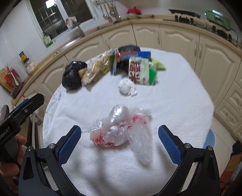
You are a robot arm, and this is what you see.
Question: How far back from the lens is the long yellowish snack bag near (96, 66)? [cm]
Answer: approximately 28.1 cm

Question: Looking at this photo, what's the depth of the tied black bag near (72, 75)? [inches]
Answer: approximately 10.7 in

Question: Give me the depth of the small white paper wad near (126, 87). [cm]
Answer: approximately 21.9 cm

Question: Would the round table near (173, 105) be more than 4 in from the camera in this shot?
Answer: yes

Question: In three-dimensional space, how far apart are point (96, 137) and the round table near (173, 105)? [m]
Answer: approximately 0.161 m

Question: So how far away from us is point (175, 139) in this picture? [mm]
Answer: approximately 73 mm

